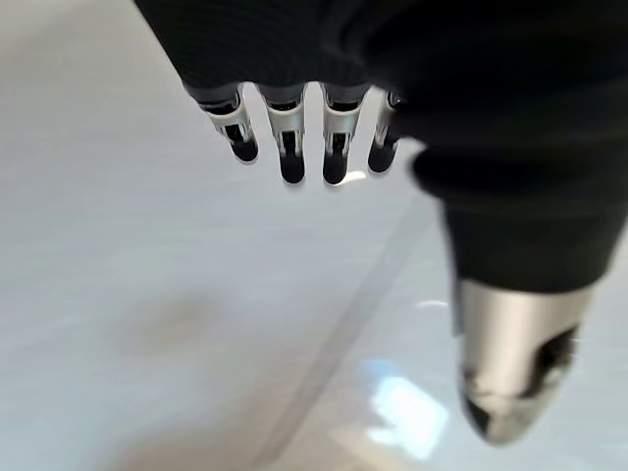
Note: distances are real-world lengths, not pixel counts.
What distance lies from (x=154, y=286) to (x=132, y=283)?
0.037 metres

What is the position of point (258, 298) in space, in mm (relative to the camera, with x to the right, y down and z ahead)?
(-110, 81, 540)

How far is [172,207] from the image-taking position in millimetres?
562

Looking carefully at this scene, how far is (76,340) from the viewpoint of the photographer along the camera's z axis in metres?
0.502

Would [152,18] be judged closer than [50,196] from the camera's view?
Yes

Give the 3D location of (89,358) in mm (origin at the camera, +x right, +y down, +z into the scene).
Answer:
(-374, 171, 498)

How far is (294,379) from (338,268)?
205 mm

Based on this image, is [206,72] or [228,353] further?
[228,353]

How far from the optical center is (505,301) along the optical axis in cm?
13.3

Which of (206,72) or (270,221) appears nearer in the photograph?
(206,72)

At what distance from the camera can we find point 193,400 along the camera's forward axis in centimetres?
49.9

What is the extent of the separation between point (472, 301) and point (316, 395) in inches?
17.13

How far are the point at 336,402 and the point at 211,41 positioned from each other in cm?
54.2

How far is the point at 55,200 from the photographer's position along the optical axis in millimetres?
545

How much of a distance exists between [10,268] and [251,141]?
60.9cm

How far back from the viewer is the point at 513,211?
66mm

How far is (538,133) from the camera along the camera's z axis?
5.4 centimetres

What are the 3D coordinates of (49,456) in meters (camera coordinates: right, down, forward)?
(-0.403, 0.303, 0.449)

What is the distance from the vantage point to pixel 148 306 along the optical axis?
523mm

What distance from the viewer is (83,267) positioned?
529mm
